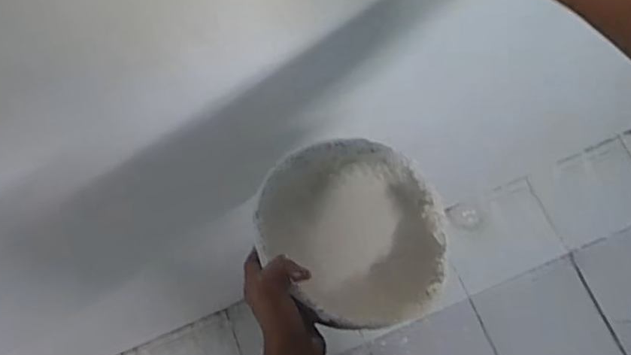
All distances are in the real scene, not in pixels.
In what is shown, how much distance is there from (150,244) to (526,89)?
1.059 m

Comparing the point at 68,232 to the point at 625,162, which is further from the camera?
the point at 625,162

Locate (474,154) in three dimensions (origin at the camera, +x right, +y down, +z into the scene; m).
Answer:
(0.430, -0.062, 1.573)

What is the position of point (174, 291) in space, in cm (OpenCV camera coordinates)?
(-35.3, 28.6, 148.5)

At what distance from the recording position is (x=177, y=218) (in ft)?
4.752

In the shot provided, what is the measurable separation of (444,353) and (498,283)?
23.1 centimetres

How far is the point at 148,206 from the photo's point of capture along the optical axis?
1404 millimetres

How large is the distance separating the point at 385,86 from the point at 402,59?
0.085m

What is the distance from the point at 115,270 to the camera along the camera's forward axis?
1.426m

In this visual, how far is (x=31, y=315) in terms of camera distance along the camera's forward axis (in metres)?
1.374

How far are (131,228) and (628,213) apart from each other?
49.80 inches

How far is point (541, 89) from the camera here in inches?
62.11

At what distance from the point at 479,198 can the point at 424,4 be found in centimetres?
52.8

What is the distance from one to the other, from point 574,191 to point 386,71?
59.7cm

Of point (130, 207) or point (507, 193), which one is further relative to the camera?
point (507, 193)

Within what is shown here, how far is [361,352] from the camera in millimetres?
1443

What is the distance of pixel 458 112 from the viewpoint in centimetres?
157.6

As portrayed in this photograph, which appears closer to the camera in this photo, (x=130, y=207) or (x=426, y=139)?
(x=130, y=207)

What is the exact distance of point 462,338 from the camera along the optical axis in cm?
146.7

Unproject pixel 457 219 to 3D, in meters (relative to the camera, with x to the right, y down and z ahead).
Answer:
(0.378, 0.111, 1.553)

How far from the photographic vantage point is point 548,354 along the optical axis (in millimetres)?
1442
